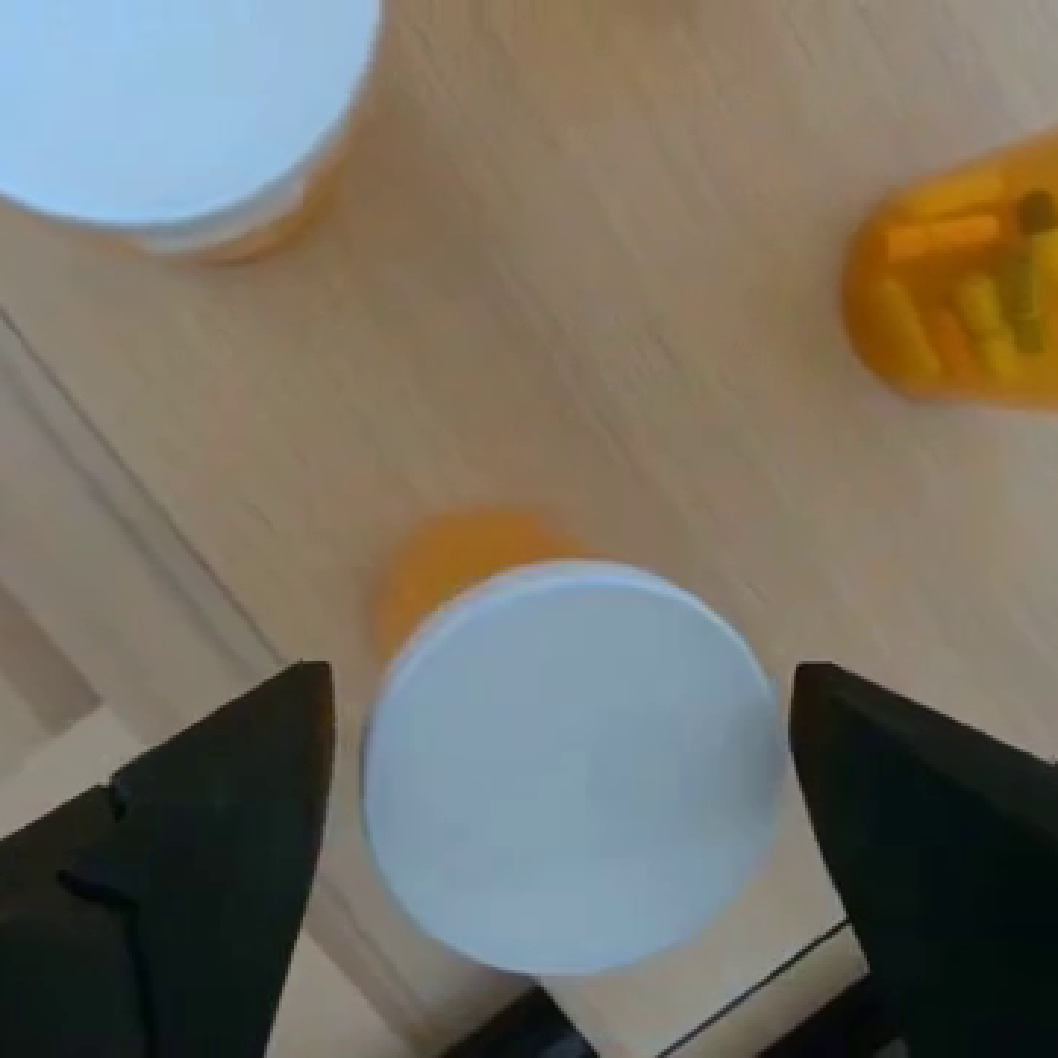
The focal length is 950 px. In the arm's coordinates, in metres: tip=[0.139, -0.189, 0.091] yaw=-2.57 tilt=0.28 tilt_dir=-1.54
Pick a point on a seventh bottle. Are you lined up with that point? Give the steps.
Seventh bottle: pixel (571, 768)
Going straight down, the gripper lands at: (577, 697)
Gap right in the picture ≈ -0.003 m
Gap up in the picture ≈ -0.005 m
Picture right, in the arm's axes = (cos(yaw), sin(yaw)) = (cos(-2.57), sin(-2.57)) = (-0.841, -0.541)
Picture up, in the arm's axes = (-sin(yaw), cos(yaw)) = (0.541, -0.841)
Move = gap right × picture right + gap up × picture up = -0.003 × (-0.841, -0.541) + (-0.005) × (0.541, -0.841) = (0.000, 0.006) m
New position = tip + move = (0.139, -0.189) + (0.000, 0.006) = (0.139, -0.183) m
Distance to move = √(0.000² + 0.006²) = 0.006 m
Lined up (within 0.02 m)? 0.006 < 0.02, so yes
